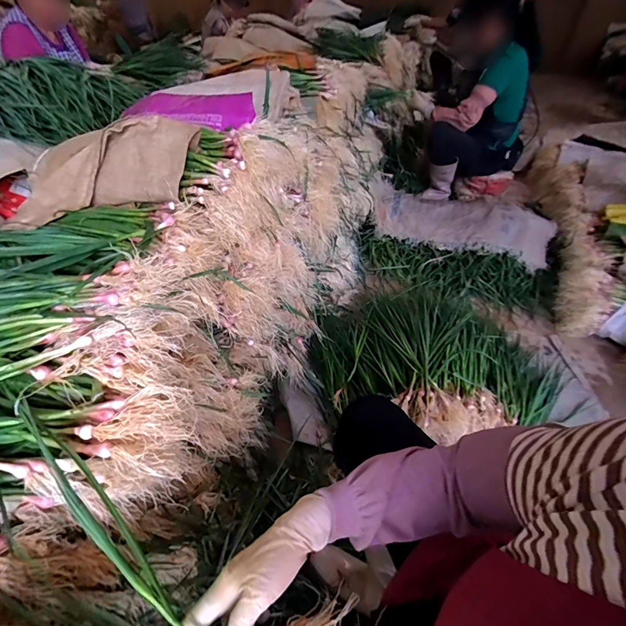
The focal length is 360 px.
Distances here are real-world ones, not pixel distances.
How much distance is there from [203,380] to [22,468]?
286 millimetres

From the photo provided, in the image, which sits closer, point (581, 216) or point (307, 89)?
point (307, 89)

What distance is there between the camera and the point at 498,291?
4.866 ft

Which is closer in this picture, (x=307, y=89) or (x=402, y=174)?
(x=307, y=89)

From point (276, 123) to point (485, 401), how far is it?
85.3 centimetres

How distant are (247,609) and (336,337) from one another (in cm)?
84.9

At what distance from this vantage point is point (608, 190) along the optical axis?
2.04 m

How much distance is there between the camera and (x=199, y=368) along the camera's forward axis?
673mm

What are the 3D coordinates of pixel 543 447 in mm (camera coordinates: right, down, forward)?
(182, 105, 287)

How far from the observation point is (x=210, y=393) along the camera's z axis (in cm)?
65.8

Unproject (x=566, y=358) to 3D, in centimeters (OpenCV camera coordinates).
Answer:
(90.2, 16.2, 129.4)

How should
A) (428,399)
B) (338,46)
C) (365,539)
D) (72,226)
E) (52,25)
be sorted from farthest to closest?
(338,46) > (52,25) > (428,399) > (72,226) > (365,539)

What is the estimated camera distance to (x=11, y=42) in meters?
1.67

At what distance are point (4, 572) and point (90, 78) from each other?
1.28 m

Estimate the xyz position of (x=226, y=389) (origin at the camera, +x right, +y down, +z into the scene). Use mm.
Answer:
(-164, 146, 695)

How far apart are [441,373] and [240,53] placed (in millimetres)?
2311

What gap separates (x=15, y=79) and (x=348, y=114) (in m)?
1.08

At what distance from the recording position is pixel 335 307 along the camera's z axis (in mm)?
1259

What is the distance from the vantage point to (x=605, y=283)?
4.584ft

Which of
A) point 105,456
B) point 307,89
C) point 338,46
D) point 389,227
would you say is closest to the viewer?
point 105,456

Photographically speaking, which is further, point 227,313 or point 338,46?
point 338,46

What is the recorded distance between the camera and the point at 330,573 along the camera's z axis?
2.294ft

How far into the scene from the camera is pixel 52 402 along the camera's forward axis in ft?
1.58
